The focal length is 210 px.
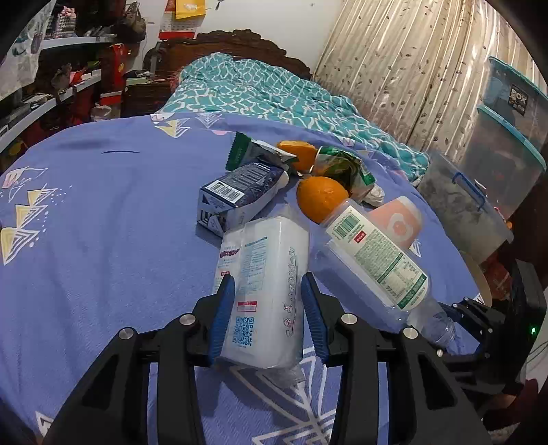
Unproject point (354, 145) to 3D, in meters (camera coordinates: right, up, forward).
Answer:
(0.292, 0.290, 0.636)

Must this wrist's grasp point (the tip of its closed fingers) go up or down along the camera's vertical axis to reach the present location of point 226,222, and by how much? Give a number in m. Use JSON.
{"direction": "up", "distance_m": 0.042}

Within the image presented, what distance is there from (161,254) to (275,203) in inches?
6.54

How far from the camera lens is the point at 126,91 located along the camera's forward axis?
45.69 inches

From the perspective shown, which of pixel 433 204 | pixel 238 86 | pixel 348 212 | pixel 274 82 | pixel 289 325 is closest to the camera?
pixel 289 325

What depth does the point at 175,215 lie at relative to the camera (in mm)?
216

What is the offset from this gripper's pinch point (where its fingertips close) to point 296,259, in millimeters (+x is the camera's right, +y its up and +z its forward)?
(18, 16, 2)

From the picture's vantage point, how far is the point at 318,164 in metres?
0.31

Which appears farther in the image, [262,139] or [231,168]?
[262,139]

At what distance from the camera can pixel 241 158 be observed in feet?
0.91

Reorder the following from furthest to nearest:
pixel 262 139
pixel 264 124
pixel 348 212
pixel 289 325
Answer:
pixel 264 124 → pixel 262 139 → pixel 348 212 → pixel 289 325

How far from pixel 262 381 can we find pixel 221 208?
150 millimetres

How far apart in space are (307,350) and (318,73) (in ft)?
8.73

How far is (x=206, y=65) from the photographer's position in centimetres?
133.0

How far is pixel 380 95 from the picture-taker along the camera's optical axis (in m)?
1.30

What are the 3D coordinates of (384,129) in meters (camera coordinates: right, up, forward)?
(0.940, 0.819, 1.383)

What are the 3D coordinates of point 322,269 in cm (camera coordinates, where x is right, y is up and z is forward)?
(5.9, -4.4, 22.4)

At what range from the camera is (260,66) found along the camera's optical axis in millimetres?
1639

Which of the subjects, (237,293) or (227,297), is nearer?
(227,297)

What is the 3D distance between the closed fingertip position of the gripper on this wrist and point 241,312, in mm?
25

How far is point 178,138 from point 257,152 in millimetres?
207

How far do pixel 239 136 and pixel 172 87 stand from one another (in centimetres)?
163.7

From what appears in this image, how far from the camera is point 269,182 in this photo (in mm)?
233

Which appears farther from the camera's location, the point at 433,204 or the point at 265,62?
the point at 265,62

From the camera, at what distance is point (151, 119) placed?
0.43 metres

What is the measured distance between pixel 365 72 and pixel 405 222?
1920 mm

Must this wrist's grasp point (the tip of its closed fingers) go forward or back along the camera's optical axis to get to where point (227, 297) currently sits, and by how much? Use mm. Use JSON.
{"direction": "back", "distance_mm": 25}
